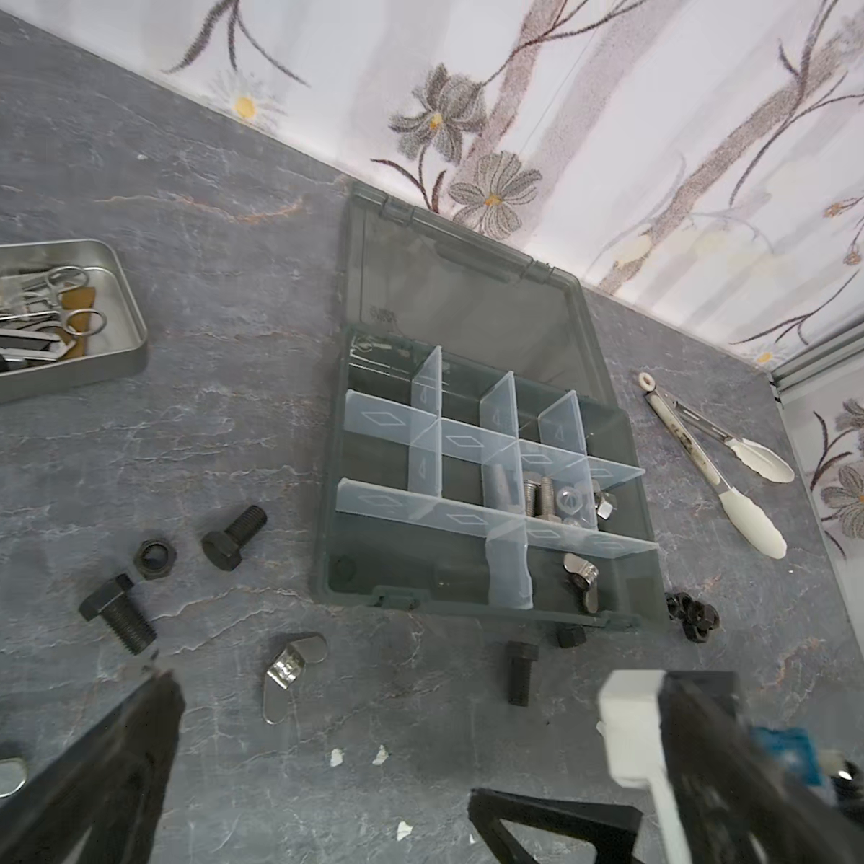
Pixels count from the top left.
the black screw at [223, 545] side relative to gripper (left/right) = left
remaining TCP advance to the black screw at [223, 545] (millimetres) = 176
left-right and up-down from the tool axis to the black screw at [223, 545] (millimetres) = 118 to the left and 107 down
